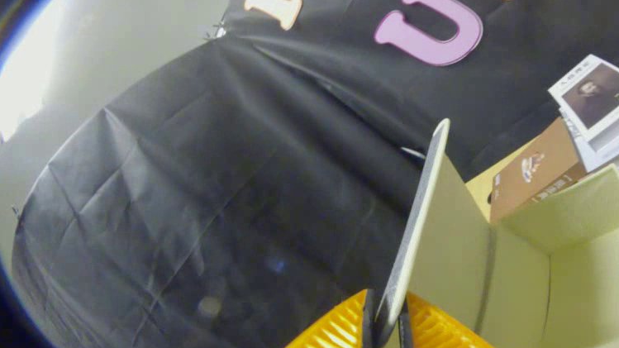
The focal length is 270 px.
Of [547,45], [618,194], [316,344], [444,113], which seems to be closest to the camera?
[316,344]

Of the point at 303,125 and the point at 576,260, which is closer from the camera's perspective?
the point at 576,260

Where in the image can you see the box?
(597, 276)

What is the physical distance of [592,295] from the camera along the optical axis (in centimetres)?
17.1

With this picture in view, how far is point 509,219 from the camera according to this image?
0.301 m

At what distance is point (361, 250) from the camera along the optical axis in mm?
776

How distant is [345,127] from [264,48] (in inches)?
25.12

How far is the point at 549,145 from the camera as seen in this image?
16.40 inches

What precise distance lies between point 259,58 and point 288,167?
0.645 m

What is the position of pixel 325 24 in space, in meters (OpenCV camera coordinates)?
(0.013, -0.685, 0.940)

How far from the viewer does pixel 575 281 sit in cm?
21.8

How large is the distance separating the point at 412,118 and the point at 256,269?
0.813 metres

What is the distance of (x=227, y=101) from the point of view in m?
0.965

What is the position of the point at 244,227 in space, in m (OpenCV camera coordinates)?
(-0.189, 0.165, 0.733)

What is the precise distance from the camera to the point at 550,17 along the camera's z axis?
0.419 metres

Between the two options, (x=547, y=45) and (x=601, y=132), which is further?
(x=547, y=45)

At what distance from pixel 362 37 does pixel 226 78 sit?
563 mm

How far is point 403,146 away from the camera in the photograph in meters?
1.022
